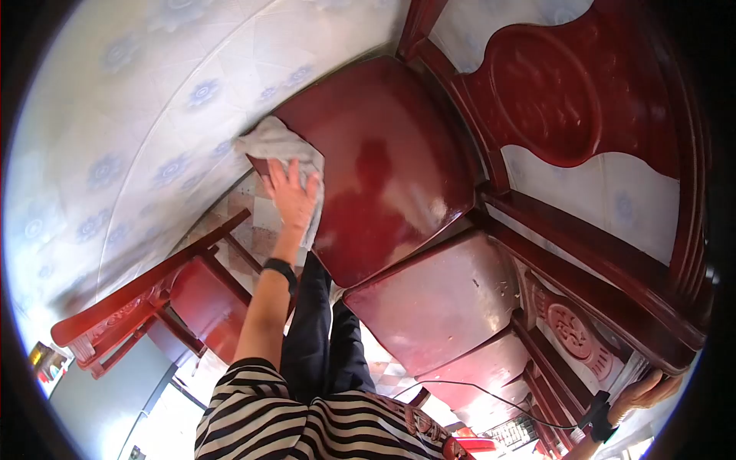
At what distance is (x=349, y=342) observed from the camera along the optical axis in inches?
27.70

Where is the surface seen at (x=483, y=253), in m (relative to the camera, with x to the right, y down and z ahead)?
(0.290, 0.070, 0.511)

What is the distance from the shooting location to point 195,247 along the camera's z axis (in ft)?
1.863

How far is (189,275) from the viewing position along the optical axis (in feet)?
2.183

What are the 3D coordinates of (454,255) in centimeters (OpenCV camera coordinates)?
(21.2, 7.2, 51.3)

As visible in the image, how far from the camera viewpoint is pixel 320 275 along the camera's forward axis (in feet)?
2.200

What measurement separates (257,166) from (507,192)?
52.2cm

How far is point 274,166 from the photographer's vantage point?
1.406ft

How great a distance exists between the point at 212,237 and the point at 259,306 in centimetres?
50.9

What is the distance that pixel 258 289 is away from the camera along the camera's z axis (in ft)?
1.059

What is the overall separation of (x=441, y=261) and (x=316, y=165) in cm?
34.4

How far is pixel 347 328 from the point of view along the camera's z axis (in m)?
0.783

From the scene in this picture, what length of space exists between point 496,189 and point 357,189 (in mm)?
714

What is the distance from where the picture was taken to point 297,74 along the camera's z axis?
345 mm

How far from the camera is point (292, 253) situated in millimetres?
385

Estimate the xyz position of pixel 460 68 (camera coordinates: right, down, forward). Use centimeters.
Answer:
(21.3, -34.2, 40.0)

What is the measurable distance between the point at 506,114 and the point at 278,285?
0.416 metres
